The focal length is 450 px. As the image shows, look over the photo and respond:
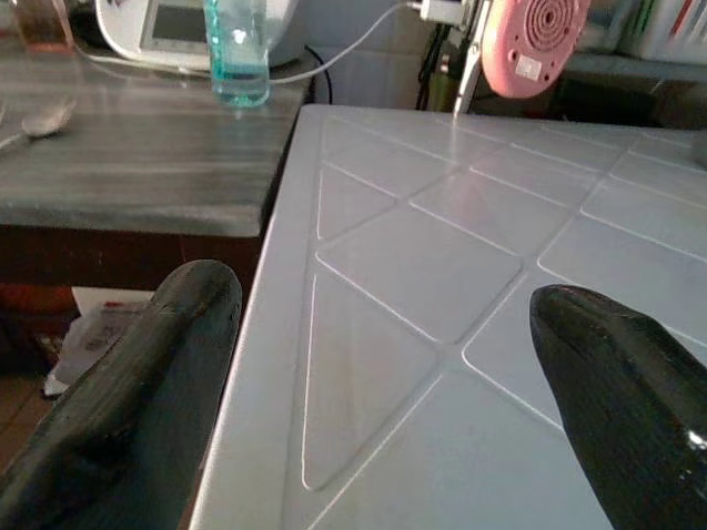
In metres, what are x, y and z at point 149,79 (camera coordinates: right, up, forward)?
(-0.284, 0.259, 0.622)

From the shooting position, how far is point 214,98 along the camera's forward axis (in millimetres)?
564

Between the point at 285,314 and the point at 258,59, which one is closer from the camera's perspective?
the point at 285,314

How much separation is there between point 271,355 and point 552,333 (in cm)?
13.6

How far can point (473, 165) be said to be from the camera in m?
0.436

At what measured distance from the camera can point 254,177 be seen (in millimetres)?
367

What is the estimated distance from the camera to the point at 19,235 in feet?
1.053

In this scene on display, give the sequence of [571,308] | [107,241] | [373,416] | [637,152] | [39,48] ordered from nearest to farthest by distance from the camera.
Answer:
[571,308]
[373,416]
[107,241]
[637,152]
[39,48]

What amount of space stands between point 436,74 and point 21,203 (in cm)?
56.7

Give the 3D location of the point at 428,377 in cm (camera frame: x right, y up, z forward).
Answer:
(3.3, -4.9, 19.6)

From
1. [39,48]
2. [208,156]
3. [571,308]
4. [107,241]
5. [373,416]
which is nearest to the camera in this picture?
[571,308]

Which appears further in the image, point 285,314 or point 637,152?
point 637,152

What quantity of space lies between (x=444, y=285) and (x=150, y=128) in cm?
35.5

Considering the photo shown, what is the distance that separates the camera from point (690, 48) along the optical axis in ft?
1.858

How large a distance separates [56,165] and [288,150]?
7.81 inches

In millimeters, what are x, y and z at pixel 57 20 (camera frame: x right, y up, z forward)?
(-491, 406, 742)

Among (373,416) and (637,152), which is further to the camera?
(637,152)

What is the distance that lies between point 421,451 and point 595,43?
2.073 feet

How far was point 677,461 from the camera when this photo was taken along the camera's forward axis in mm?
60

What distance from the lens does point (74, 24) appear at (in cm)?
76.2

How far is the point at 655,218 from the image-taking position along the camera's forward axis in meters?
0.358

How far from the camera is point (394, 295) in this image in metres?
0.245

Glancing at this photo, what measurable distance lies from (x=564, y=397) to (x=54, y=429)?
0.084 metres
